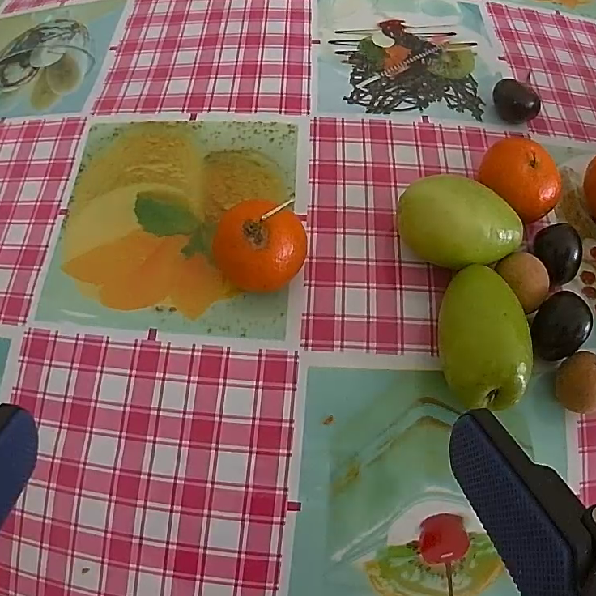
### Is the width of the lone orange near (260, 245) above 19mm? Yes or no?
yes

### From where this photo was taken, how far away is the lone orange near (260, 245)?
It's roughly 7.5in from the lens.

